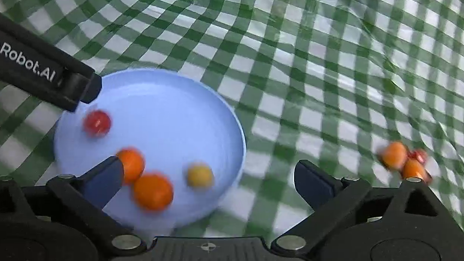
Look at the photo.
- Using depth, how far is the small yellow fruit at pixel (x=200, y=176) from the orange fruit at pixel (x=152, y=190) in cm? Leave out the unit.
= 5.2
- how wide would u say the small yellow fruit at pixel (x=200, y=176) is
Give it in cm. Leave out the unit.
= 2.7
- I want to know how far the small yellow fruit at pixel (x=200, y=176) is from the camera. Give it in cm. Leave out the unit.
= 26.6
